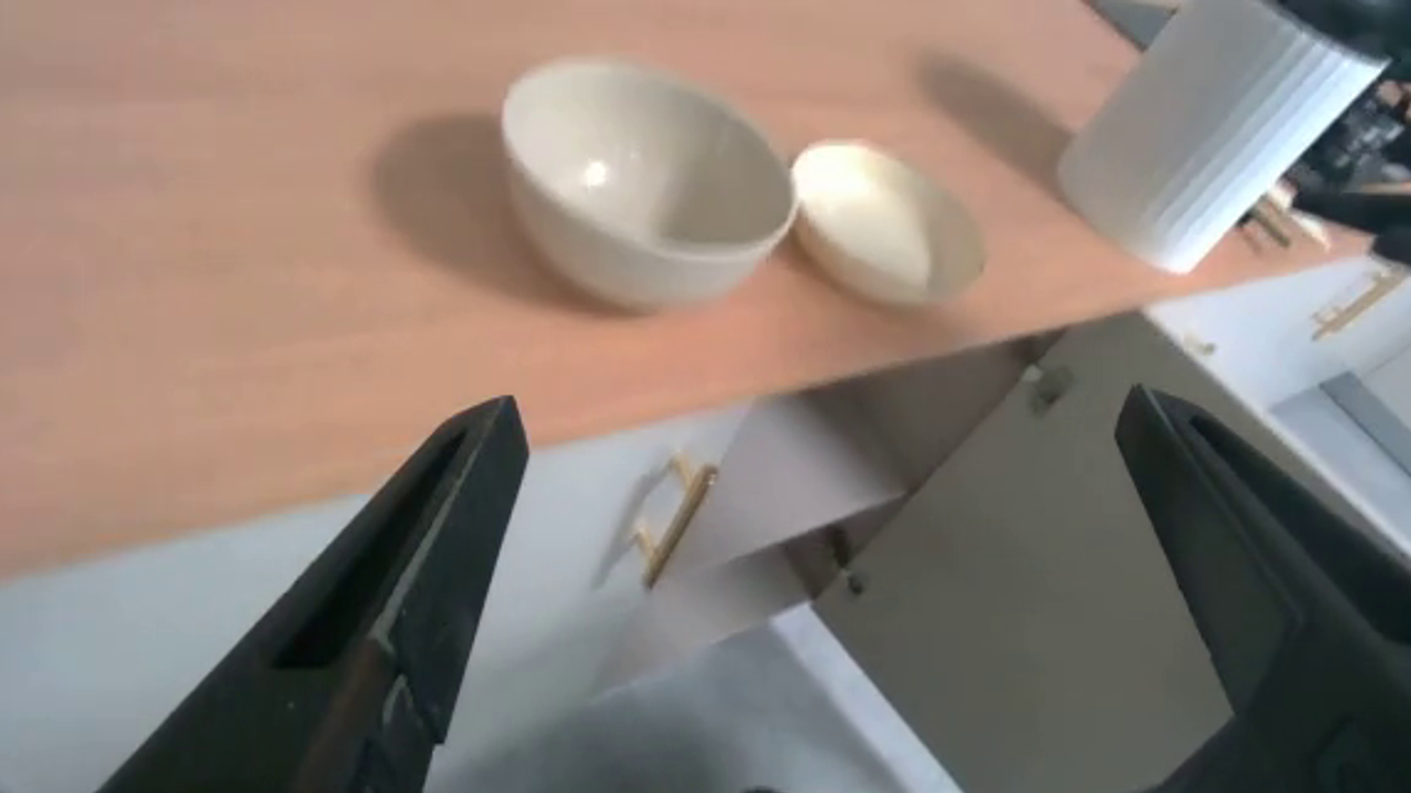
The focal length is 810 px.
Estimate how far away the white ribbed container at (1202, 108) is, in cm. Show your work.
True size ≈ 13.6 cm
Edges: (1145, 53), (1275, 178)
Apparent size = √((1275 - 1145)² + (178 - 53)²) = 180 px
Depth = focal length × true size / apparent size = 810 × 13.6 / 180 = 61.2 cm
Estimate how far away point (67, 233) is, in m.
0.295
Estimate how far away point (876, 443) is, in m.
0.916
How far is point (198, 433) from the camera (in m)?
0.272
